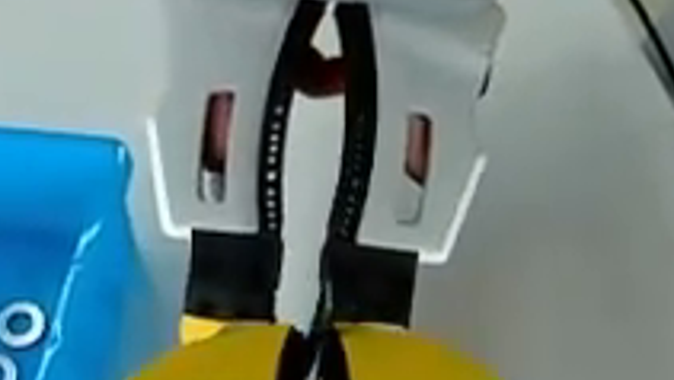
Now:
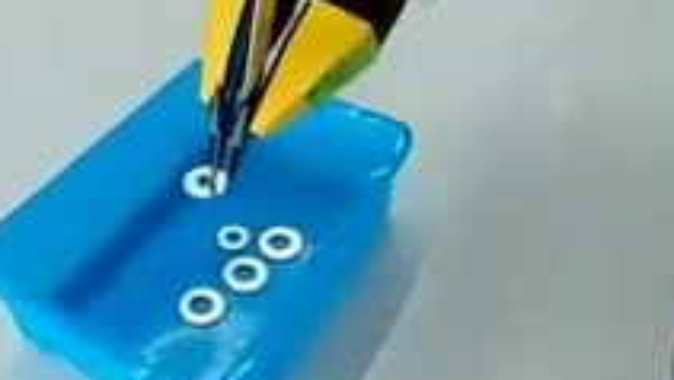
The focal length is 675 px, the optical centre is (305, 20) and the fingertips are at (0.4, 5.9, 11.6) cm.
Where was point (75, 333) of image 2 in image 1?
out of view
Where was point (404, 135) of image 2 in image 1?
[121, 152]
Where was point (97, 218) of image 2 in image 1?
out of view
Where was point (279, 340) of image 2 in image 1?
out of view
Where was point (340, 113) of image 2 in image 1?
[45, 141]
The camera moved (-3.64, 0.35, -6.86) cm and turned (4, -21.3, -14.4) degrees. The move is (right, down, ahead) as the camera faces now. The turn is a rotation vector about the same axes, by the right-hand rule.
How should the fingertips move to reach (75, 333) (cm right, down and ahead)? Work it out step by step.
Same point in image 1: out of view, so can't triangulate
Depth by eye ≈ 20.4 cm
Right of the camera ≈ -7.9 cm
Down from the camera ≈ 10.8 cm
From the fingertips = (right, down, depth) − fingertips = (-7.9, 10.8, 20.4) − (0.4, 5.9, 11.6) = (-8.3, 4.9, 8.8) cm
Is that point where the fingertips would close? no
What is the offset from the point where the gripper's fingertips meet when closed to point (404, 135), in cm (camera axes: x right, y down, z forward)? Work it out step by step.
Same point in image 1: (121, 152)
Lens distortion: too large to triangulate
Depth by eye ≈ 29.8 cm
Right of the camera = (x − centre x) × depth / focal length = (404 − 305) × 29.8 / 675 = 4.4 cm
Down from the camera = (y − centre y) × depth / focal length = (135 − 20) × 29.8 / 675 = 5.1 cm
From the fingertips = (right, down, depth) − fingertips = (4.4, 5.1, 29.8) − (0.4, 5.9, 11.6) = (4.0, -0.8, 18.2) cm
Is that point where the fingertips would close? no
